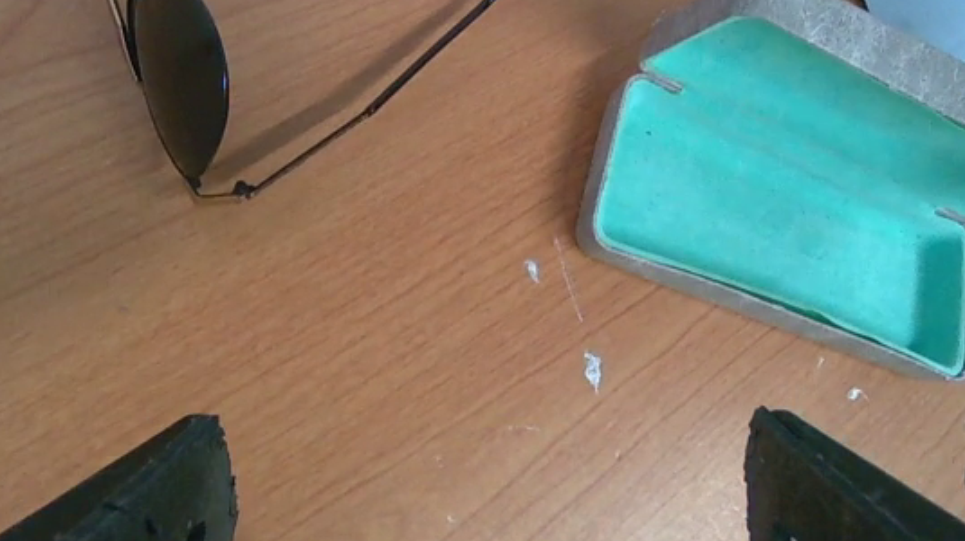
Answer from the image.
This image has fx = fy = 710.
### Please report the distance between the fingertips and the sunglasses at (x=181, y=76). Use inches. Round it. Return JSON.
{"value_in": 5}

